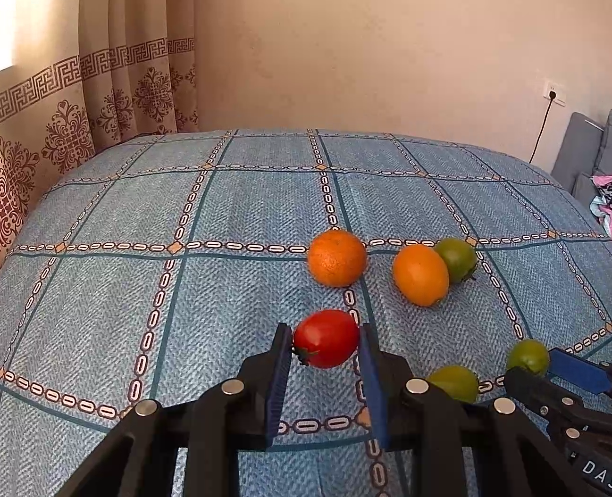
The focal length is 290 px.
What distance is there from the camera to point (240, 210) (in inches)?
9.61

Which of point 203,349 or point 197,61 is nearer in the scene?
point 203,349

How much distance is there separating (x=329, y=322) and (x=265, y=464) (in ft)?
0.251

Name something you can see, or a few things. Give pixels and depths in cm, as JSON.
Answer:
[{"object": "blue patterned bedspread", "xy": [137, 281], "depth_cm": 17.9}, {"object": "red tomato", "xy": [326, 339], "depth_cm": 10.9}]

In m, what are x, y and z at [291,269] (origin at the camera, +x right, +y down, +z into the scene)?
(-0.010, 0.014, 0.201)

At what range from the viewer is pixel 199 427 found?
5.7 centimetres

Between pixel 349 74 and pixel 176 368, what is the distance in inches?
40.82

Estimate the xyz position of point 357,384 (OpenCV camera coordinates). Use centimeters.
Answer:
(2.7, 7.2, 14.1)

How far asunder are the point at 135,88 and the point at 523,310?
822mm

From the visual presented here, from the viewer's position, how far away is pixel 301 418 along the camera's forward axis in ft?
0.414

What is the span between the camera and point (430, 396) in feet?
0.219

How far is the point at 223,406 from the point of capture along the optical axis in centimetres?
6.6

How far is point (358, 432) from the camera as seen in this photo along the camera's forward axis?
121 millimetres

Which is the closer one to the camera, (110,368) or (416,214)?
(110,368)

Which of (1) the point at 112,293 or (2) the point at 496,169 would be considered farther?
(2) the point at 496,169

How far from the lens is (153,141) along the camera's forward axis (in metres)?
0.392

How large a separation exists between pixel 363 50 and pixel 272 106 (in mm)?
388

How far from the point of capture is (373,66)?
86.6 cm
